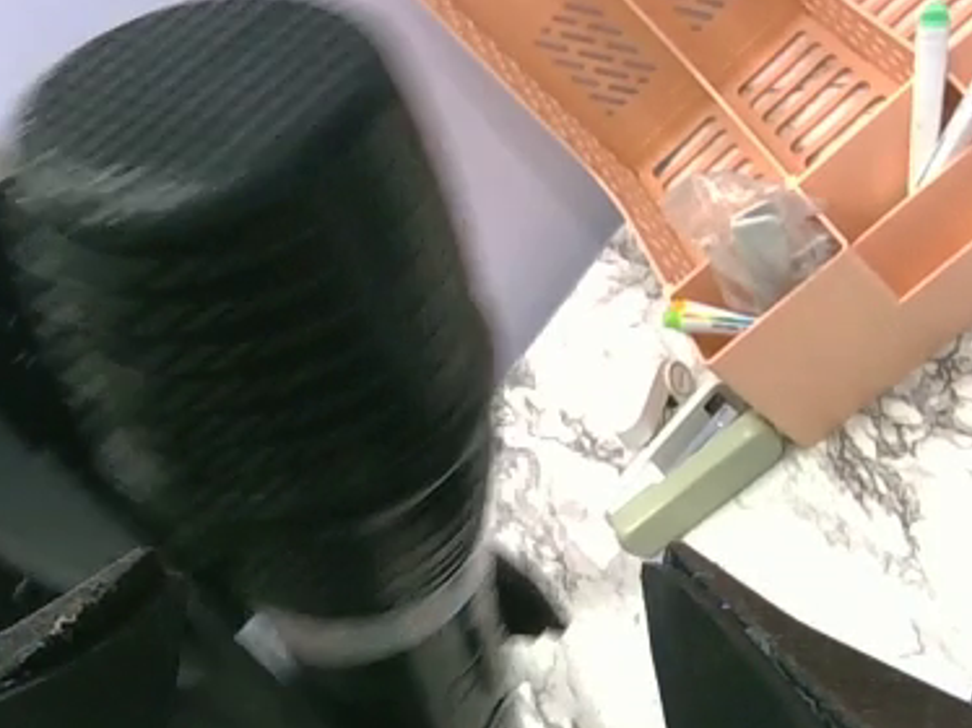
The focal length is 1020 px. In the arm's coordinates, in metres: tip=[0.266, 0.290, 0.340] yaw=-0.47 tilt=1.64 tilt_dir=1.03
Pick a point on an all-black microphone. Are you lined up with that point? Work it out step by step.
All-black microphone: at (266, 336)
Where the gripper would land if it went straight down: (483, 611)
Error right in the image ≈ 0.032 m, ignoring height (the point only appears left of the landing spot because of the viewpoint)
Error up in the image ≈ -0.019 m, ignoring height (the point only appears above the landing spot because of the viewpoint)
Image right, in the arm's axes = (cos(yaw), sin(yaw)) = (cos(-0.47), sin(-0.47)) = (0.892, -0.453)
Image up, in the arm's axes = (-sin(yaw), cos(yaw)) = (0.453, 0.892)
Move = error right * image right + error up * image up = 0.032 * (0.892, -0.453) + (-0.019) * (0.453, 0.892) = (0.020, -0.031) m
Goal = tip + move = (0.266, 0.290) + (0.020, -0.031) = (0.286, 0.259) m
Length of the move = sqrt(0.020^2 + (-0.031)^2) = 0.037 m
Lined up (within 0.02 m)? 0.037 >= 0.02, so no
